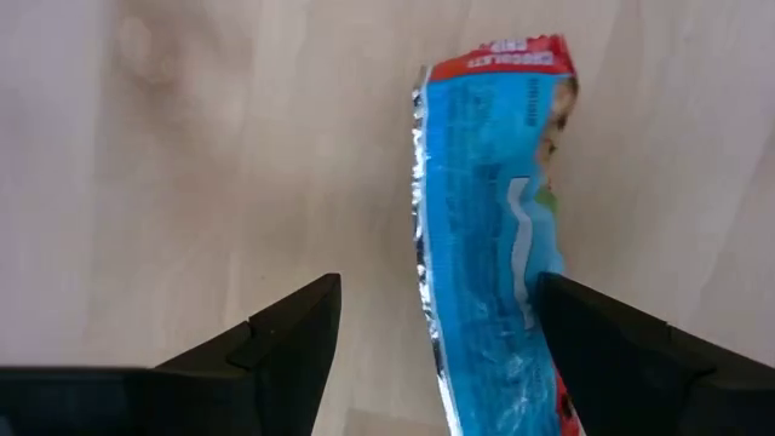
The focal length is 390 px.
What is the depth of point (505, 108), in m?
0.09
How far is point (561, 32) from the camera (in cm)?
10.4
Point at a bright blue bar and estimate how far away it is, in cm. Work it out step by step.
Location: (492, 230)
Edge pixels: (416, 236), (555, 235)
Apparent size = sqrt((555 - 416)^2 + (236 - 235)^2) = 139 px
True size ≈ 3.5 cm
Depth = focal length * true size / apparent size = 390 * 3.5 / 139 = 9.8 cm
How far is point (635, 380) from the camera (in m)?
0.06
